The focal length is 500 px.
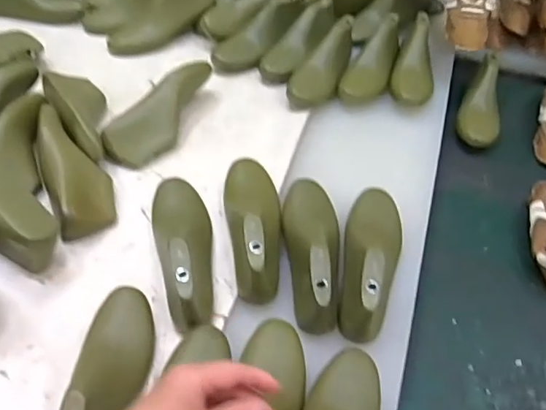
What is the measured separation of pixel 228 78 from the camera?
96.5 centimetres

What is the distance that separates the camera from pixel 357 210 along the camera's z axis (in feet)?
2.377

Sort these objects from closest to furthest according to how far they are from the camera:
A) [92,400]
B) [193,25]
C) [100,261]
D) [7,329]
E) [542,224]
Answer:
[92,400] < [7,329] < [100,261] < [542,224] < [193,25]

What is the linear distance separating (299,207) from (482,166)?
39.9 cm

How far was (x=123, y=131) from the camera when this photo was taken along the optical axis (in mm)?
792

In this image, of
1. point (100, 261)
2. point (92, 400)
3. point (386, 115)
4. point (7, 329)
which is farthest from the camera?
point (386, 115)

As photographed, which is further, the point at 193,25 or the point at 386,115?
the point at 193,25

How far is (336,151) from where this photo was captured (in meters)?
0.879

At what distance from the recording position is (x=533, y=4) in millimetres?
1069

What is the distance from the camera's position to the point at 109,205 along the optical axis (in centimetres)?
73.3

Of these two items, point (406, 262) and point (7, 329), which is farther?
point (406, 262)

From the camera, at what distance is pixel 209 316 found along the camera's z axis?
614mm

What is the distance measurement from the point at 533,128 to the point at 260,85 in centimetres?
54.0

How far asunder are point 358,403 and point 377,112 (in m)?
0.557

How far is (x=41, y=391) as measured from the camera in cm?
55.7

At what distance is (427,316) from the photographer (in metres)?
0.711

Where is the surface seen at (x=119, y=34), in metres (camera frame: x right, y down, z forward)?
(-0.313, -0.342, 1.013)

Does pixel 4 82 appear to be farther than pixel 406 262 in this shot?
Yes

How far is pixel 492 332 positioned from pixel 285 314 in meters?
0.299

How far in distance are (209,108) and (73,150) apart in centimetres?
26.2

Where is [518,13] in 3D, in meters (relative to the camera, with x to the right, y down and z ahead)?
(0.508, -0.396, 1.085)

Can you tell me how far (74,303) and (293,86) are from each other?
1.713ft

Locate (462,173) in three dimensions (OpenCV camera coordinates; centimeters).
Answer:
(32.9, -5.3, 89.3)
